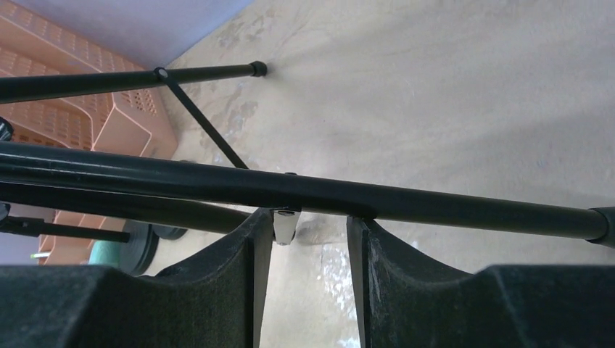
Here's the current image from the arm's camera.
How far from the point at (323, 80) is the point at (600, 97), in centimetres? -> Estimated: 21.1 cm.
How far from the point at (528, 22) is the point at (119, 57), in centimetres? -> Estimated: 70.3 cm.
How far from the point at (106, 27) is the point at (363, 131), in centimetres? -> Estimated: 60.2 cm.
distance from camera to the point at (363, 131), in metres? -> Maybe 0.263 m.
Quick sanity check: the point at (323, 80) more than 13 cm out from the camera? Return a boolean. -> True
